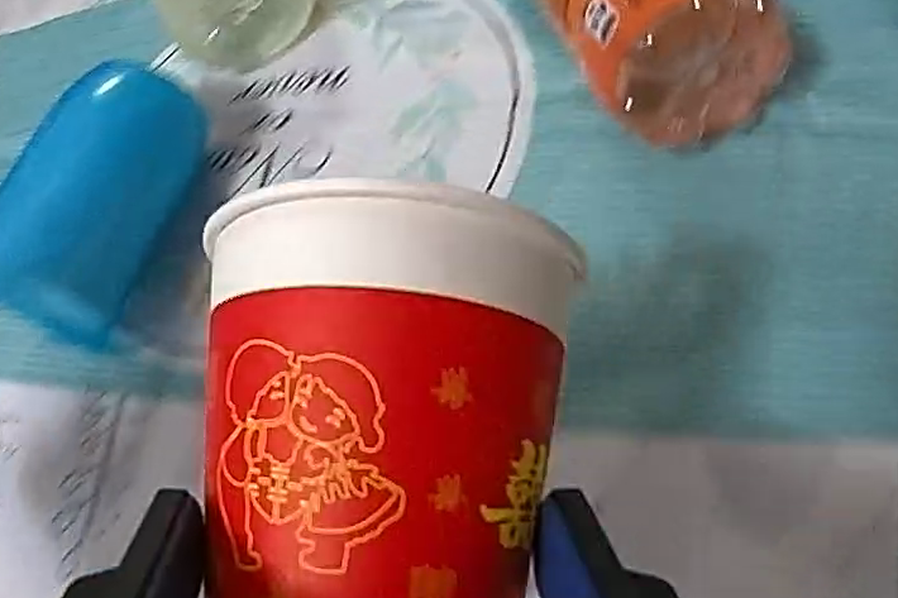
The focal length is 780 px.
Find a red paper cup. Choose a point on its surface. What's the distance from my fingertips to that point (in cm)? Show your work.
Where the fingertips would meet: at (374, 517), depth ≈ 12.9 cm
Red paper cup: at (382, 378), depth ≈ 9.9 cm
Forward = object depth - fingertip depth = 9.9 - 12.9 = -3.0 cm
Right of the fingertips ≈ 0.1 cm
Down from the fingertips ≈ -2.7 cm
Distance = √(forward² + right² + down²) = √((-3.0)² + 0.1² + (-2.7)²) = 4.0 cm
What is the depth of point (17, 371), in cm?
29.8
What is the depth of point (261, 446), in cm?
10.2
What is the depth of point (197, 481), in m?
0.243
